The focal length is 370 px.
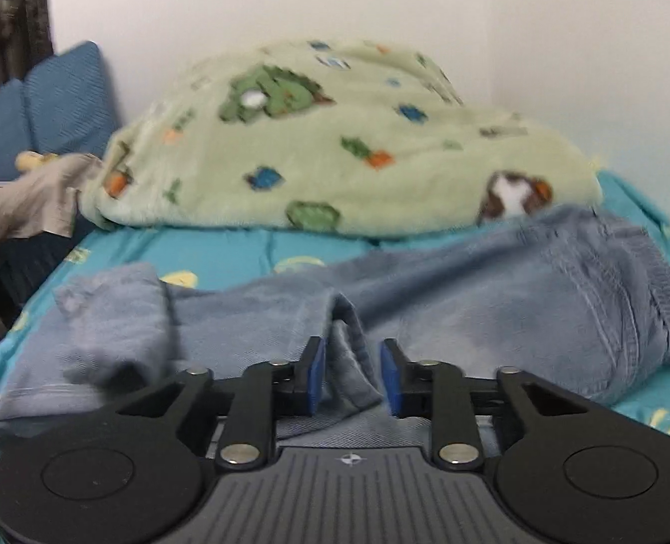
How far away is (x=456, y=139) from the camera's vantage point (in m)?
0.52

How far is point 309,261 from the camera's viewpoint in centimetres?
43.5

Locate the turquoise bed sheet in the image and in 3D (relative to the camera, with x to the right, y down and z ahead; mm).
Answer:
[302,244], at (-41, -34, 463)

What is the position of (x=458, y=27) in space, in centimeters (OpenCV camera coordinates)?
(37.3, -74.7, 91.7)

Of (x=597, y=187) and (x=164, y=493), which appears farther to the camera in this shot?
(x=597, y=187)

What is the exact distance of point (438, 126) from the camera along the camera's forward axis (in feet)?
1.89

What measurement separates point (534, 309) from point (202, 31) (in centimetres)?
114.6

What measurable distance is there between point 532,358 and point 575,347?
0.03m

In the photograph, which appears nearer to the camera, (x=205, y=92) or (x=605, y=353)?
(x=605, y=353)

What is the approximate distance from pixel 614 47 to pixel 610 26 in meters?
0.04

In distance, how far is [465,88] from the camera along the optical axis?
102.7 cm

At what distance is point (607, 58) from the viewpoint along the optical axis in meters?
0.46

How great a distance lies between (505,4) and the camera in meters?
0.75

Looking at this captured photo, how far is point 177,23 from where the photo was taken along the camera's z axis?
88.1 cm

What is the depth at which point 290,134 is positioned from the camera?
539 mm

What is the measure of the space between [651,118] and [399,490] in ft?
2.23

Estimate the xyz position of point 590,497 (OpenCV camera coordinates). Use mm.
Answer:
(38, 35, 39)

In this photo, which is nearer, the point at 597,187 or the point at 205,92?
the point at 597,187
